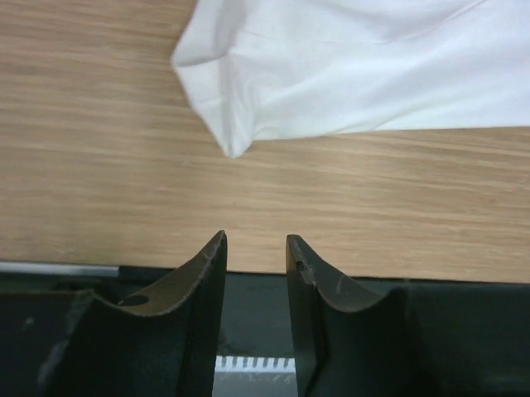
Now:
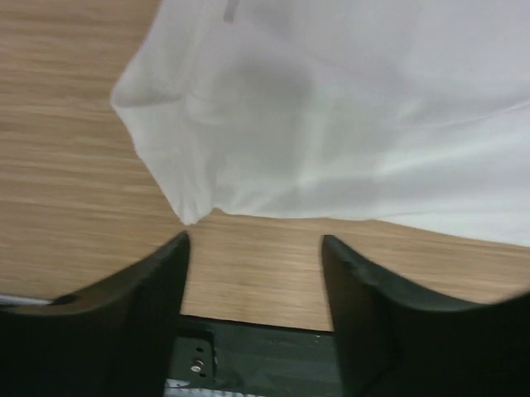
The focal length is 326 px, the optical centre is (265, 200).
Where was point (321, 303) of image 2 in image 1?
hidden
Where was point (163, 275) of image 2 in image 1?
on the gripper
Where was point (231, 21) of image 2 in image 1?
out of view
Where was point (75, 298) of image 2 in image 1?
on the gripper
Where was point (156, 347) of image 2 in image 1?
on the gripper
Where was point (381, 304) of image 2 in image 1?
on the gripper
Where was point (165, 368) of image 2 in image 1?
on the gripper
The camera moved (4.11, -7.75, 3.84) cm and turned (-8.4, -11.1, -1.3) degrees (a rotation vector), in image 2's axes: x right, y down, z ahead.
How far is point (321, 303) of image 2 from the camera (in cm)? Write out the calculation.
Same point in image 1: hidden, so can't triangulate
Depth by eye ≈ 23.7 cm
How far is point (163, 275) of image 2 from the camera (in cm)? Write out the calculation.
Same point in image 1: it moves with the camera, so can't triangulate
Depth by eye ≈ 10.6 cm
